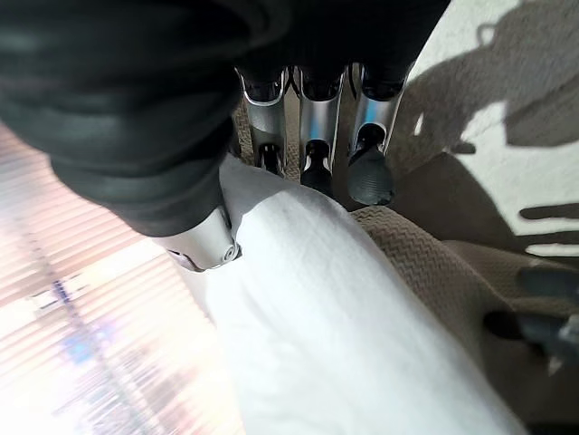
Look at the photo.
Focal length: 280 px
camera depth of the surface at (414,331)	10cm
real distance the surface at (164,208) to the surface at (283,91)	8cm
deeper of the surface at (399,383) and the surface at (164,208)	the surface at (399,383)
